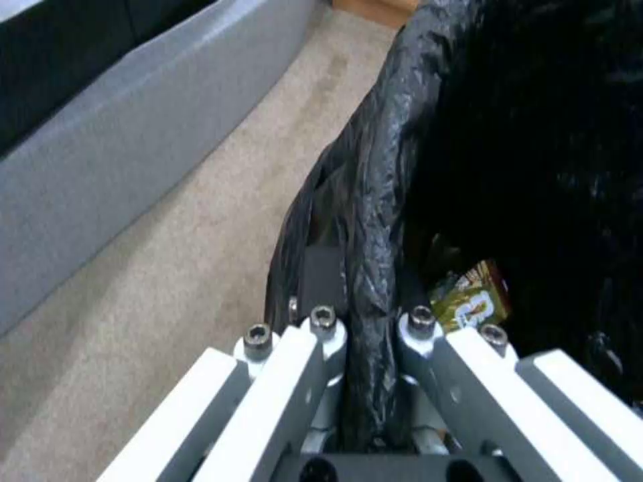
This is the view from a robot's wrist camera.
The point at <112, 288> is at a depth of 47.6 centimetres.
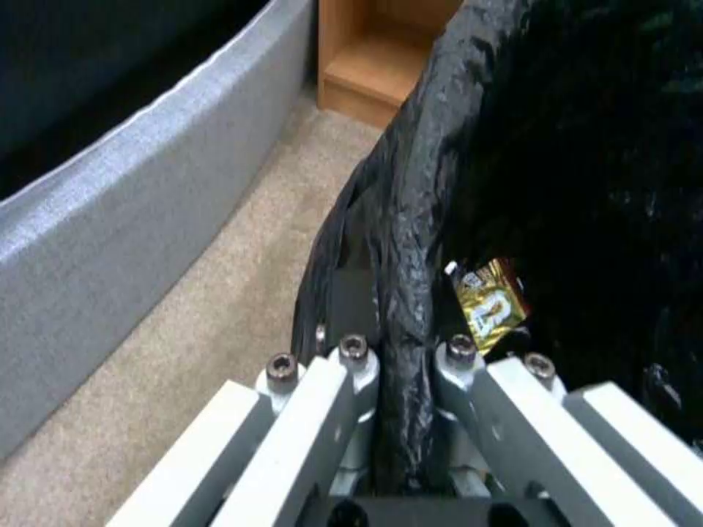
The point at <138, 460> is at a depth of 38.8 centimetres.
